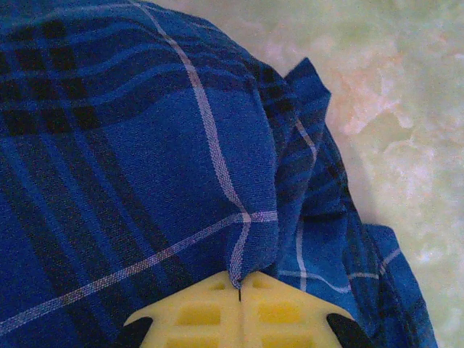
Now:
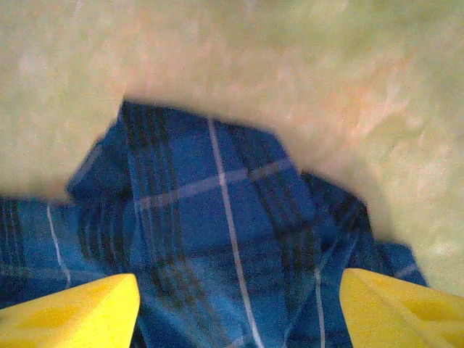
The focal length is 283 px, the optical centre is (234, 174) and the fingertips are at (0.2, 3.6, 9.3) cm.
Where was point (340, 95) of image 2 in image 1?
[335, 85]
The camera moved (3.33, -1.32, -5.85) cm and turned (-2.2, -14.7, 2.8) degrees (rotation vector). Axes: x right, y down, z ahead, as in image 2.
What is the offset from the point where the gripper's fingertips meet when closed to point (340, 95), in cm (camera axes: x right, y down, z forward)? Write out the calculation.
Match in image 1: (335, 85)
Lens distortion: small
Corrected for the turn = (335, 85) rotated by (2.2, 14.7, -2.8) degrees = (424, 52)
Shift in x = 424 - 340 = 84 px
Pixels from centre = 424 - 234 = 190 px
Depth = (focal length · move right - pixels from centre · move ahead) / shift = (283 · 3.33 - 190 · (-5.85)) / 84 = (942.39 - (-1111.5)) / 84 = 2053.89 / 84 = 24.5 cm
Right of the camera = (x - centre x) · depth / focal length = (340 - 234) · 24.5 / 283 = 9.2 cm
Down from the camera = (y - centre y) · depth / focal length = (95 - 174) · 24.5 / 283 = -6.8 cm
From the fingertips = (right, down, depth) - fingertips = (9.2, -6.8, 24.5) - (0.2, 3.6, 9.3) = (9.0, -10.4, 15.2) cm
Between the fingers? no
